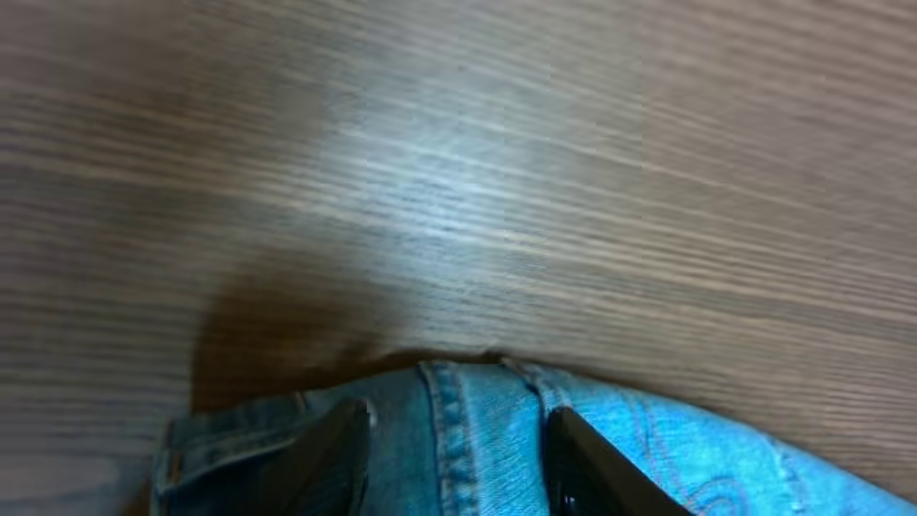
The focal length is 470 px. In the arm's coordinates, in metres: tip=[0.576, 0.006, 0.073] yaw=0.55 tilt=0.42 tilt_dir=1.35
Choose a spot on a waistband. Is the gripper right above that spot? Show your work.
Waistband: pixel (473, 387)
Spot straight below the gripper: (394, 320)
Offset right in the picture ≈ 0.019 m
Offset up in the picture ≈ -0.014 m
Picture right, in the arm's axes = (cos(yaw), sin(yaw)) = (cos(0.55), sin(0.55)) = (0.853, 0.523)
Picture up, in the arm's axes = (-sin(yaw), cos(yaw)) = (-0.523, 0.853)
Move = offset right × picture right + offset up × picture up = 0.019 × (0.853, 0.523) + (-0.014) × (-0.523, 0.853) = (0.024, -0.002) m
New position = tip + move = (0.576, 0.006) + (0.024, -0.002) = (0.600, 0.004) m
Distance to move = √(0.024² + (-0.002)²) = 0.024 m
Lined up (within 0.02 m)? 0.024 ≥ 0.02, so no
